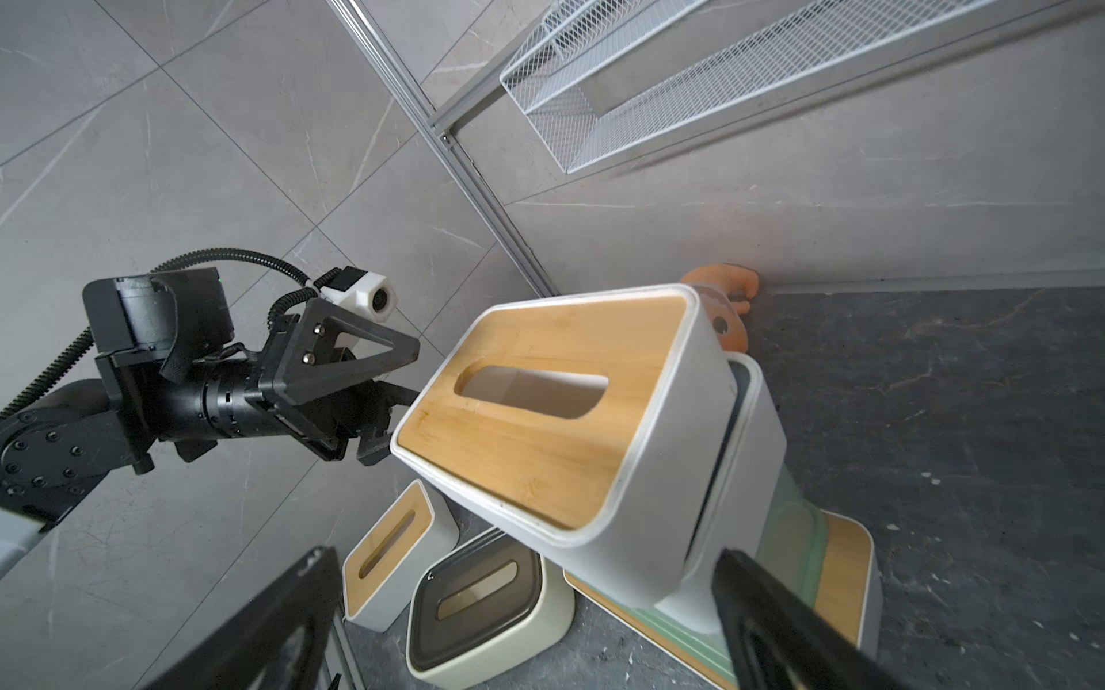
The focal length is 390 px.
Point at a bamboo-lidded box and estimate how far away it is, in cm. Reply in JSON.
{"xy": [566, 420], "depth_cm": 17.3}
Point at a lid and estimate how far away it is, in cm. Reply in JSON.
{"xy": [477, 593], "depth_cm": 44.2}
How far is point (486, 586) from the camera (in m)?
0.44
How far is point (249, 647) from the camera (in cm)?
6.5
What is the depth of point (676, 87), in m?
0.42
